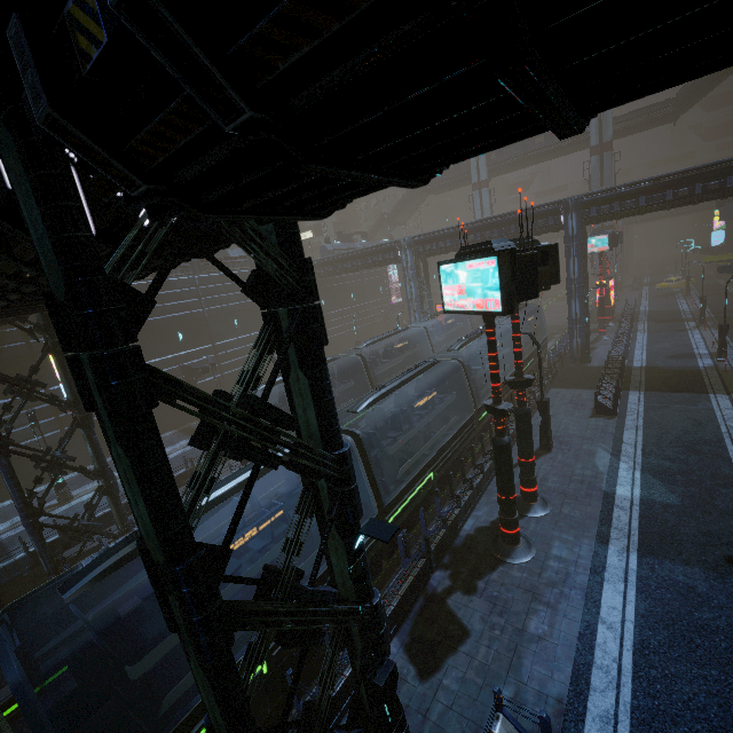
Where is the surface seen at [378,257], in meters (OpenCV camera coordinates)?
(1.18, -10.75, 36.03)

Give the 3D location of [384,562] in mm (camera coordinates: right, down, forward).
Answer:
(654, 7231, 13492)

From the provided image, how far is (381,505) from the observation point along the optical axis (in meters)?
11.8

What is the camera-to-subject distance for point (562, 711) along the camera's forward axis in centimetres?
757

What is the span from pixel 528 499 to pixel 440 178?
52722mm

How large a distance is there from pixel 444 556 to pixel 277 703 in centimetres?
609

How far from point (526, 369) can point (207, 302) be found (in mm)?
26665

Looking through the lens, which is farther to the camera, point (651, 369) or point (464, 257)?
point (651, 369)

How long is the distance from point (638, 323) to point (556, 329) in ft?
31.5

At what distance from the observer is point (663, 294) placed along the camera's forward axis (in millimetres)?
49750

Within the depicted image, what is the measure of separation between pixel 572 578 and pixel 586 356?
72.0 ft

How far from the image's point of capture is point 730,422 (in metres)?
16.9

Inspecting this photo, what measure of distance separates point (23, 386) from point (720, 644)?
21.4 metres

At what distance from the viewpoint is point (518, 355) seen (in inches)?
487

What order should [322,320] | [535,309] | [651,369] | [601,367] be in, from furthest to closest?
[535,309] > [601,367] > [651,369] > [322,320]

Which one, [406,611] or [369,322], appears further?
[369,322]

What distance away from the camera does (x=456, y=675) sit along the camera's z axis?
8594 millimetres

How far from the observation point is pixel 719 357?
933 inches

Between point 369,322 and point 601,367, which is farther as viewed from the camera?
point 369,322

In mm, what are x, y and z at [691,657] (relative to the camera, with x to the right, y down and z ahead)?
(7171, 6437, 8094)

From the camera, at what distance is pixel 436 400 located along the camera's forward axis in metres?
17.5

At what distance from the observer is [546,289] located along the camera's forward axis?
1218cm

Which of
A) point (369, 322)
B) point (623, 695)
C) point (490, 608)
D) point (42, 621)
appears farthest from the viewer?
point (369, 322)
